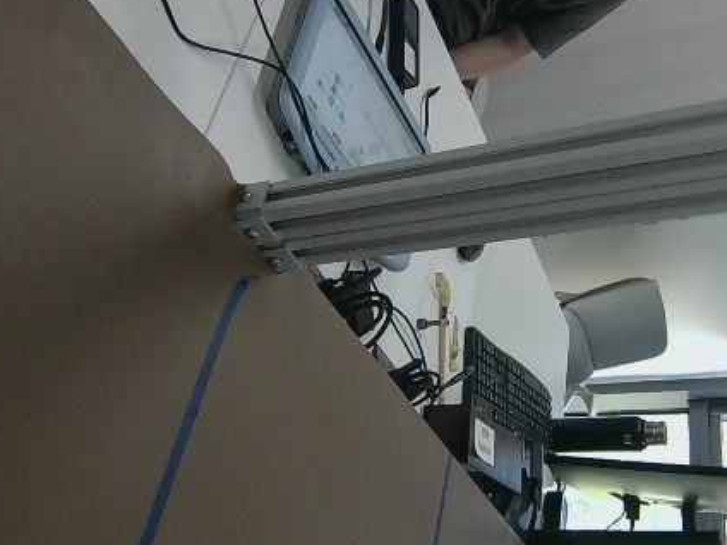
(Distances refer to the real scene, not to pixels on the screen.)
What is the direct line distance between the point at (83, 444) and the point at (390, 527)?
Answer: 37.1 centimeters
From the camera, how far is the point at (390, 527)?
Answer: 71.6 centimeters
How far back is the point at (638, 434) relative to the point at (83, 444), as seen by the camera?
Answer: 107.1 centimeters
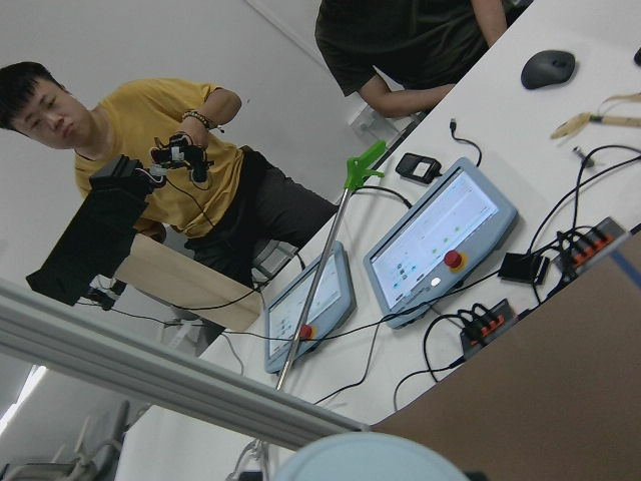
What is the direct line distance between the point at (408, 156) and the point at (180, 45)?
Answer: 144.9 centimeters
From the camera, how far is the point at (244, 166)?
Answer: 162.4 centimeters
